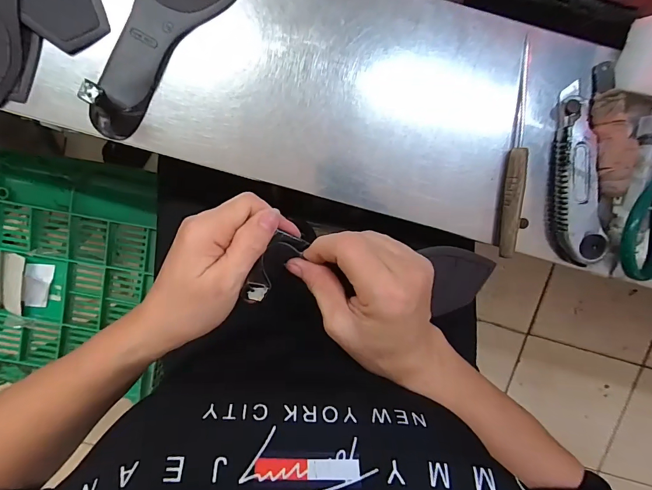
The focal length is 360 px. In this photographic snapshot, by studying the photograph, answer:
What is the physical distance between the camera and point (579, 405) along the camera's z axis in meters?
1.192

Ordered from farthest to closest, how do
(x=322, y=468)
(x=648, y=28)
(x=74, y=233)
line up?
(x=74, y=233), (x=648, y=28), (x=322, y=468)

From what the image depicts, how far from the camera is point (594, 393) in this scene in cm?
120.3

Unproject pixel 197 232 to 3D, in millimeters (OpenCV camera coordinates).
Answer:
(-84, -8, 233)

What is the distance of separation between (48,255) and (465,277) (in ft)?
2.060

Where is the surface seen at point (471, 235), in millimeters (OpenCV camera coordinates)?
(142, -10, 360)

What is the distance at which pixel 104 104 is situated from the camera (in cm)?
30.7

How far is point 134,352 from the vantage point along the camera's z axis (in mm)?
236

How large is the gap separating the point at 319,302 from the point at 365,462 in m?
0.101

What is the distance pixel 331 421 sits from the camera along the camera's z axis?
20.8 centimetres

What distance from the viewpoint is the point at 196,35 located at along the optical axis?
32.6cm

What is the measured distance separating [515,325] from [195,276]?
48.23 inches

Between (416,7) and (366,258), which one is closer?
(366,258)

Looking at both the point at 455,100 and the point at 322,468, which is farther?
the point at 455,100

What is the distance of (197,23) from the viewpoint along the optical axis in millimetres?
323

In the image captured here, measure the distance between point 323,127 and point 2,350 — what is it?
0.673 m

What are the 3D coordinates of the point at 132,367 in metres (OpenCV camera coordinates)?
(-0.131, 0.082, 0.239)

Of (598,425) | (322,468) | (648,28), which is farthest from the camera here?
(598,425)

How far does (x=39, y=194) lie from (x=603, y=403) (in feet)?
5.260

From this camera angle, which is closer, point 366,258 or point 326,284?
point 366,258

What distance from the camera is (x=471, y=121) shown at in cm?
34.7

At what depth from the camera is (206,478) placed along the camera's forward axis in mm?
177

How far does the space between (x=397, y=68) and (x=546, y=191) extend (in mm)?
188
